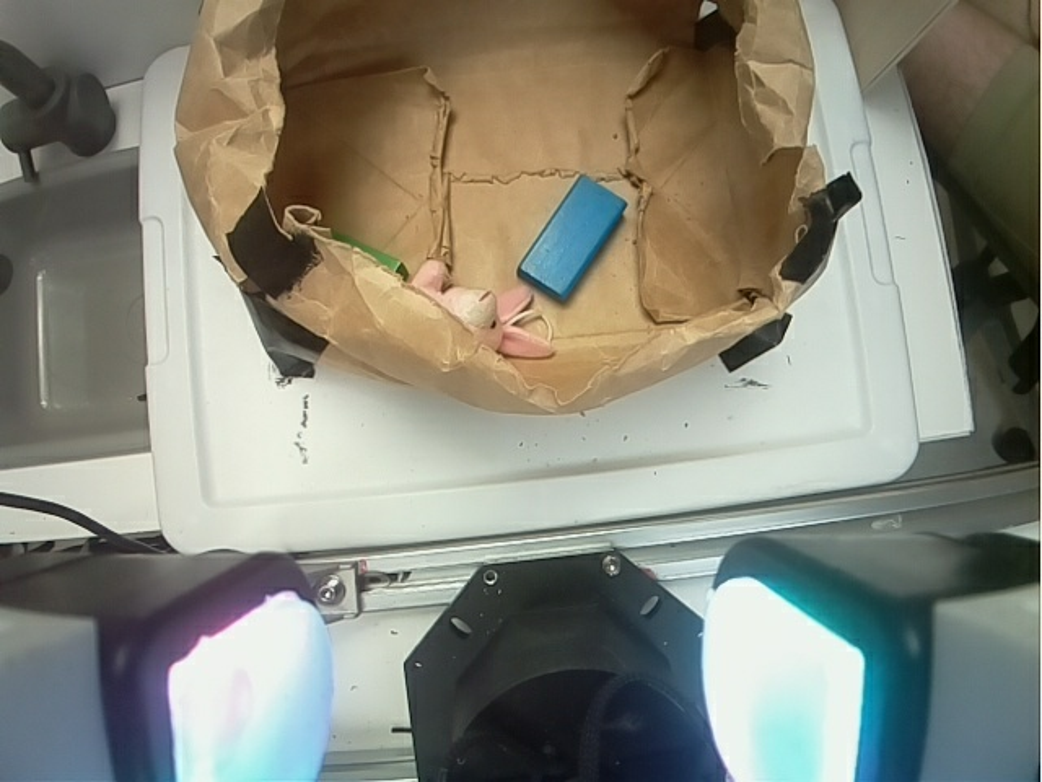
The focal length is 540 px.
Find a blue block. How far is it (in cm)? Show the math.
Location: (573, 237)
Opposite edges: (538, 289), (606, 187)
Span in the image = √((606 − 538)² + (289 − 187)²) = 123 px
True span ≈ 6.5 cm
Depth = focal length × true span ÷ span in the image = 540 × 6.5 ÷ 123 = 28.5 cm
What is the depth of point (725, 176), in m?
0.285
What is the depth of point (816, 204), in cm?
16.2
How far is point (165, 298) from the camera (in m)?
0.284
